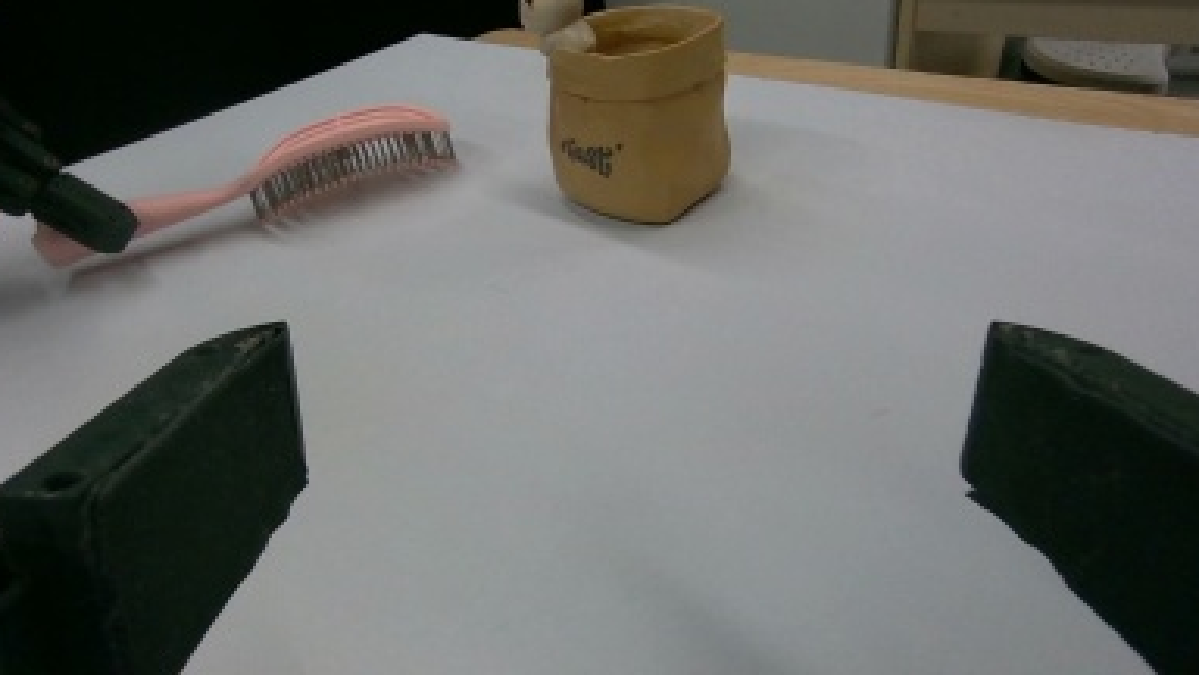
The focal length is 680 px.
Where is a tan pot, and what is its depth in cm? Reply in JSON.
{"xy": [638, 123], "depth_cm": 27.7}
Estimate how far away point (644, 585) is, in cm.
16.4
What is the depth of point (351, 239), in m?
0.346
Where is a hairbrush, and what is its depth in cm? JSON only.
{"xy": [379, 139], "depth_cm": 39.7}
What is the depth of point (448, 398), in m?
0.233
